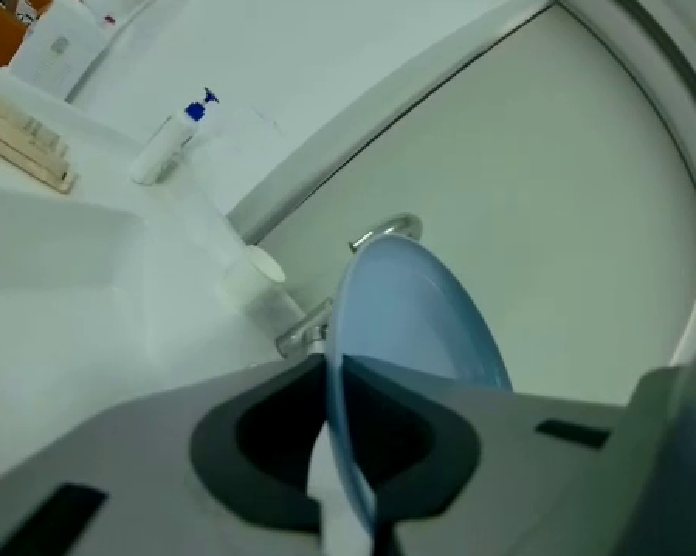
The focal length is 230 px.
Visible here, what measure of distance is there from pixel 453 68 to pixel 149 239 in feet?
2.745

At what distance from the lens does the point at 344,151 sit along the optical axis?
20.08 inches

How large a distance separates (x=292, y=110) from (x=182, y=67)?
0.386 meters

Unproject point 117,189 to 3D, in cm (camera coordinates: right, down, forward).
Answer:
(-33.3, -11.6, 23.1)

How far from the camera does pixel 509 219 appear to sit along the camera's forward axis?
52.1cm

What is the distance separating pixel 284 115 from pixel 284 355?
16.87 inches

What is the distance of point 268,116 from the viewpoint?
0.373 m

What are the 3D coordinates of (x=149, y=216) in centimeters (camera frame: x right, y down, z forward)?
(-30.4, -8.6, 28.0)

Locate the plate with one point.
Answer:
(423, 329)

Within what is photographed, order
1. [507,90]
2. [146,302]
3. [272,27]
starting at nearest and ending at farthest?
[146,302], [272,27], [507,90]

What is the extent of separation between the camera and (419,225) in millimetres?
237

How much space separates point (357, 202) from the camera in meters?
0.530

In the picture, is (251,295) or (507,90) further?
(507,90)

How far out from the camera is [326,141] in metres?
0.424

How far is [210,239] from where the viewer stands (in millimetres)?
351

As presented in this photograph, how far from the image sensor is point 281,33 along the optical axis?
0.353m

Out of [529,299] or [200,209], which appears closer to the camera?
[200,209]

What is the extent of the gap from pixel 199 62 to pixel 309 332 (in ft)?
2.241
